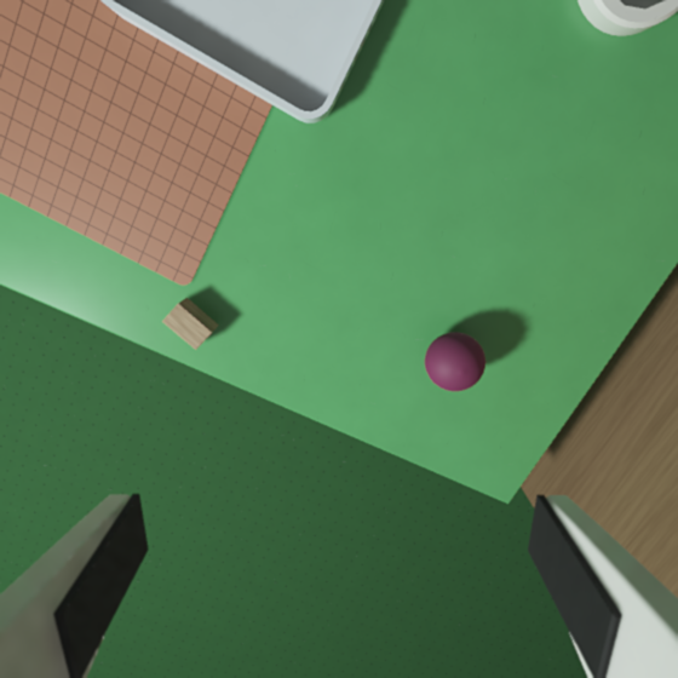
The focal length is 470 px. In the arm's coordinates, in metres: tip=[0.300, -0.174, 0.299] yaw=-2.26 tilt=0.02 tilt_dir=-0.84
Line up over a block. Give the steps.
Block: pixel (190, 322)
Going straight down, the gripper lands at: (337, 278)
Error right in the picture ≈ -0.136 m
Error up in the picture ≈ -0.037 m
Picture right, in the arm's axes = (cos(yaw), sin(yaw)) = (cos(-2.26), sin(-2.26)) = (-0.636, -0.772)
Picture up, in the arm's axes = (-sin(yaw), cos(yaw)) = (0.772, -0.636)
Move = error right × picture right + error up × picture up = -0.136 × (-0.636, -0.772) + (-0.037) × (0.772, -0.636) = (0.058, 0.129) m
New position = tip + move = (0.300, -0.174) + (0.058, 0.129) = (0.358, -0.045) m
Length of the move = √(0.058² + 0.129²) = 0.141 m
Lined up before moving (within 0.02 m)? 0.141 ≥ 0.02, so no
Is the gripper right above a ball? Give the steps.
Ball: pixel (454, 361)
Going straight down, the gripper lands at: (337, 278)
Error right in the picture ≈ 0.104 m
Error up in the picture ≈ -0.063 m
Picture right, in the arm's axes = (cos(yaw), sin(yaw)) = (cos(-2.26), sin(-2.26)) = (-0.636, -0.772)
Picture up, in the arm's axes = (-sin(yaw), cos(yaw)) = (0.772, -0.636)
Move = error right × picture right + error up × picture up = 0.104 × (-0.636, -0.772) + (-0.063) × (0.772, -0.636) = (-0.115, -0.040) m
New position = tip + move = (0.300, -0.174) + (-0.115, -0.040) = (0.185, -0.214) m
Length of the move = √((-0.115)² + (-0.040)²) = 0.122 m
Lined up (within 0.02 m)? 0.122 ≥ 0.02, so no
